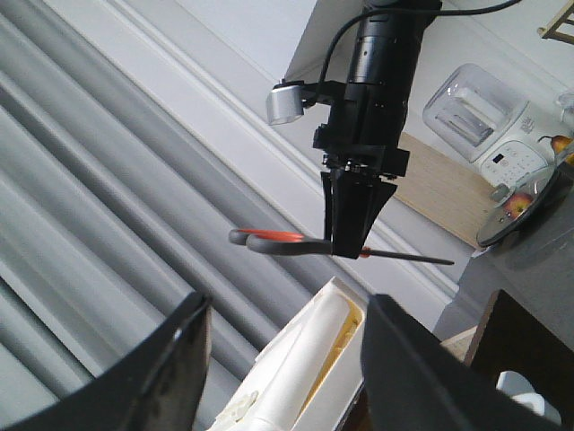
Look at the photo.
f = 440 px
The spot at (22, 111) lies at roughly 106.5 cm from the camera.
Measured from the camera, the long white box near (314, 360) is 37.8 cm away.
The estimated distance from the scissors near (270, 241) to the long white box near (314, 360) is 13.9 cm.
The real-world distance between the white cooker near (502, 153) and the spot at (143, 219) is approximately 99.0 cm.
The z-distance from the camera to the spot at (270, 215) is 116.9 cm.
